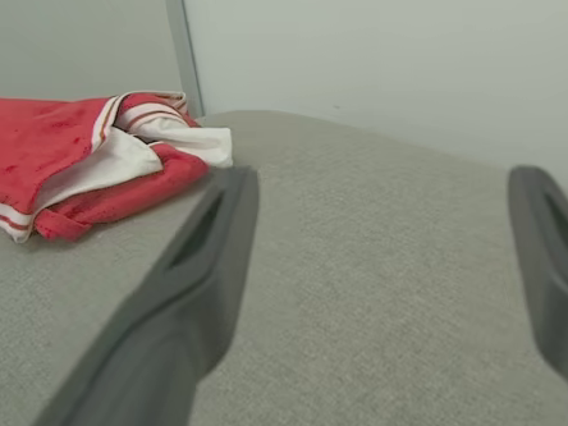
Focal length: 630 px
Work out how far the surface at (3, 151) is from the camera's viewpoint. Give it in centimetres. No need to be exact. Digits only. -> 45
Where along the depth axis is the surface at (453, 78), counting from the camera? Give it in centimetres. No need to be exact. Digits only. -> 66
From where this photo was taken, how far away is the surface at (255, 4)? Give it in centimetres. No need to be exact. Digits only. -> 87
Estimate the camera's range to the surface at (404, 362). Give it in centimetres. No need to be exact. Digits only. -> 30
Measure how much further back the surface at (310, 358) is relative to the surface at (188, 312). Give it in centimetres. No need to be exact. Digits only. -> 22
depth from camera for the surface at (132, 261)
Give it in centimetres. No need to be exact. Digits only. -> 41
